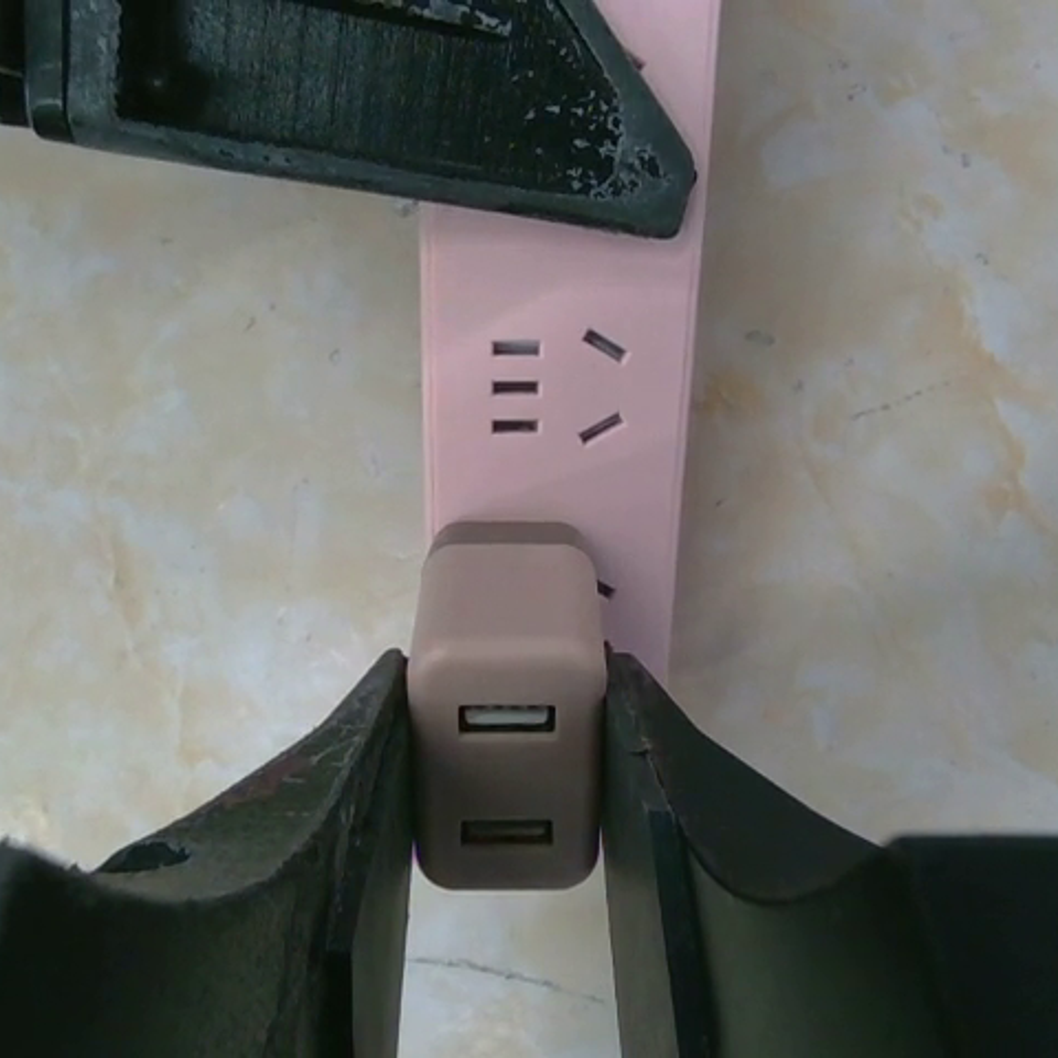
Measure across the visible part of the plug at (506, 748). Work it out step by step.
Actual span ≈ 5.5 cm
Opposite edges: (506, 523), (506, 889)
Apparent span = 889 − 523 = 366 px
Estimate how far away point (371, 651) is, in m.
0.213
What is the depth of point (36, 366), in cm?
23.0
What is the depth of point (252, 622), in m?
0.218
